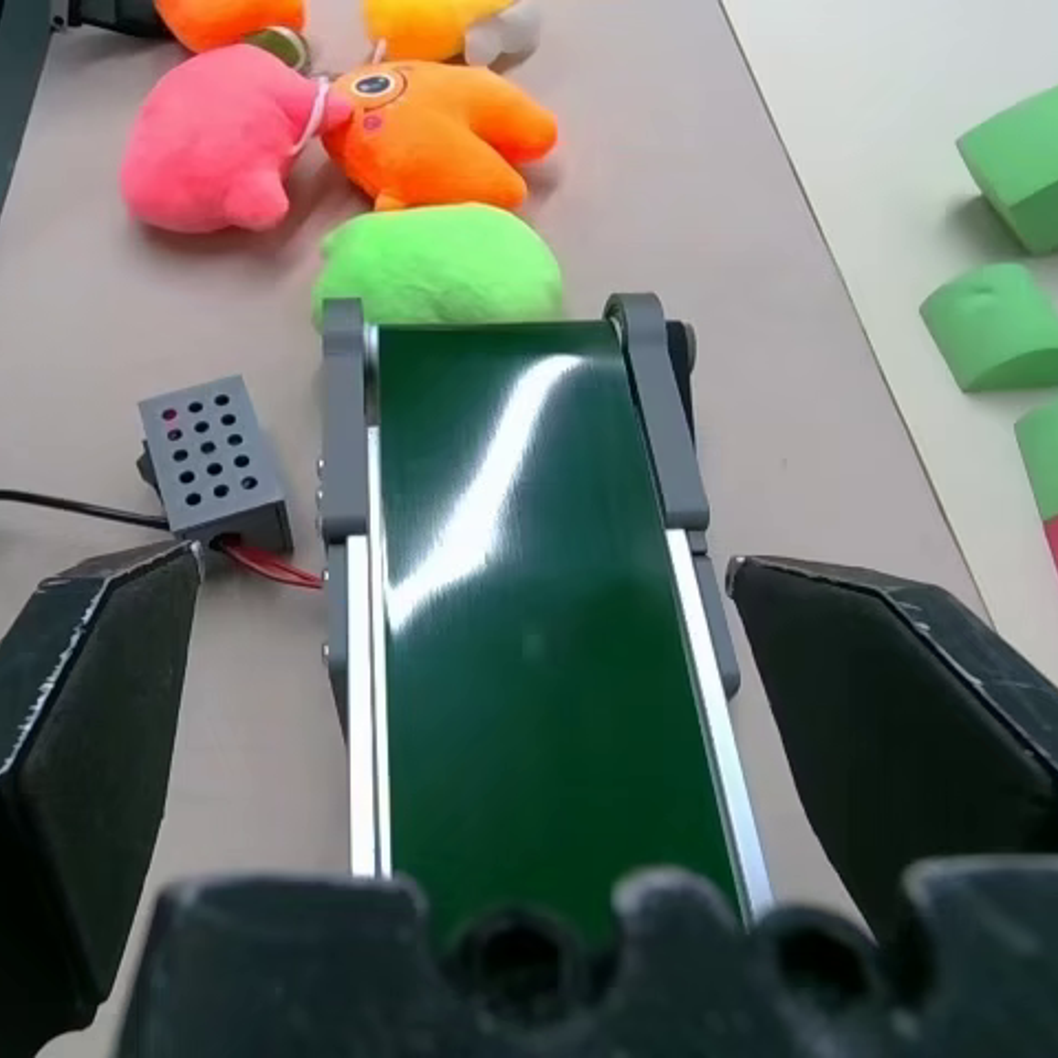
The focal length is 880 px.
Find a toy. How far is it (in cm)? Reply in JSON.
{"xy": [439, 133], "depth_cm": 38.7}
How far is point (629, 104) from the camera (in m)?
0.47
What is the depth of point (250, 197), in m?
0.38
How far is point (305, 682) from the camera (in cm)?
29.2
